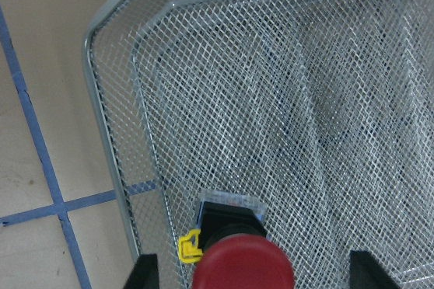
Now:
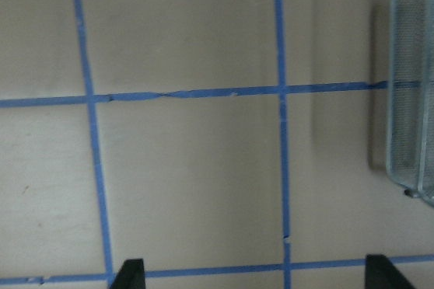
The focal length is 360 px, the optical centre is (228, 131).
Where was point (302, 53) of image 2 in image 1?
[71, 160]
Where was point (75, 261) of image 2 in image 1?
out of view
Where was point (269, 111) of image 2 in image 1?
[51, 237]
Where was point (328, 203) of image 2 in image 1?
out of view
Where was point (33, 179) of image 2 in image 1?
out of view
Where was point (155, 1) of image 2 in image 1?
out of view
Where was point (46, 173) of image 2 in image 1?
out of view
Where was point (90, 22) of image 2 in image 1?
out of view
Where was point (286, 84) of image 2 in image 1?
[63, 201]
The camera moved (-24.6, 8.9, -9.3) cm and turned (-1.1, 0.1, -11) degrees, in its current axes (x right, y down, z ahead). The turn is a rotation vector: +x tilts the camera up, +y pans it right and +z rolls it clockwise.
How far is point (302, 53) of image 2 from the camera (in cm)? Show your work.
In image 1: (71, 160)
Lens distortion: small
Without the rotation = (71, 160) rotated by (1.1, -0.1, 11) degrees = (68, 123)
Disparity in x = 68 - 302 = -234 px
Pixels from centre = 68 - 228 = -160 px
Depth = (focal length · move right - pixels from centre · move ahead) / disparity = (360 · (-24.6) - (-160) · (-9.3)) / (-234) = (-8856 - 1488) / (-234) = -10344 / (-234) = 44.2 cm
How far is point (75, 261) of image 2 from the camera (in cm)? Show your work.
In image 1: out of view, so can't triangulate
Depth ≈ 47.9 cm
